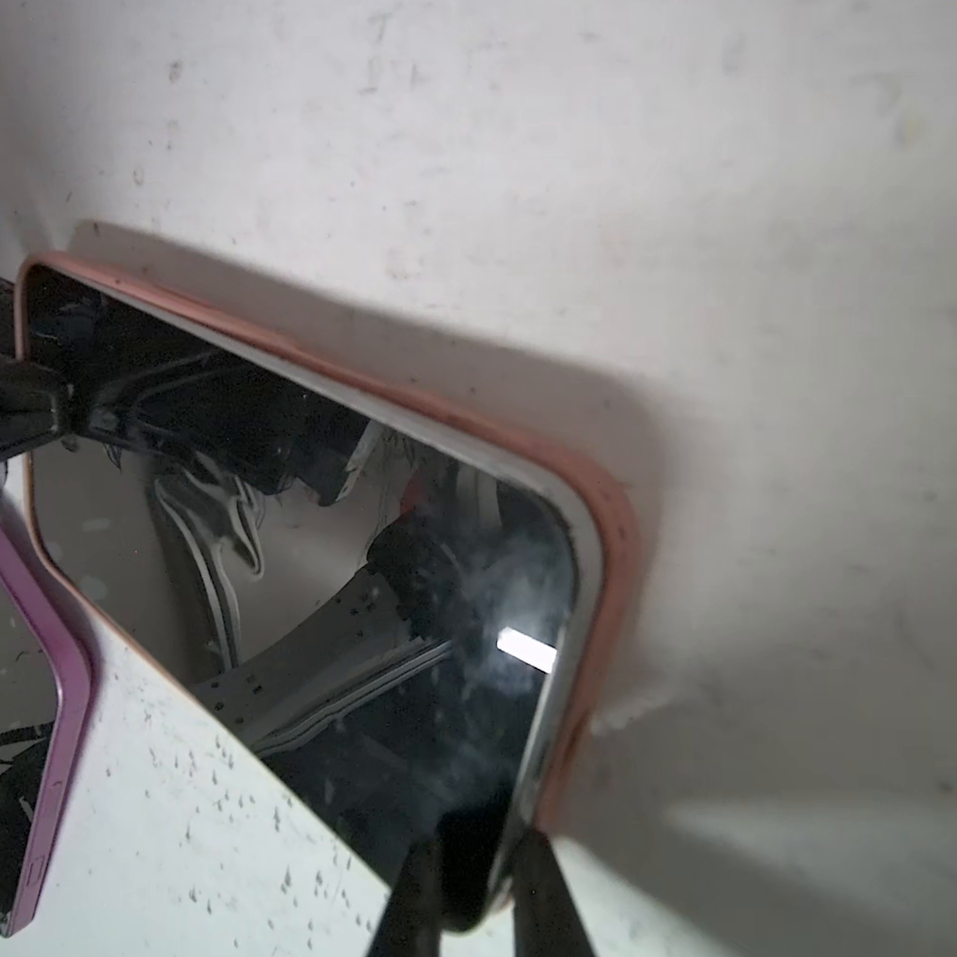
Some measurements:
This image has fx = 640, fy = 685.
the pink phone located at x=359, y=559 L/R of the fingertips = Left
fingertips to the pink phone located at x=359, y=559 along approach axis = 2.4 centimetres
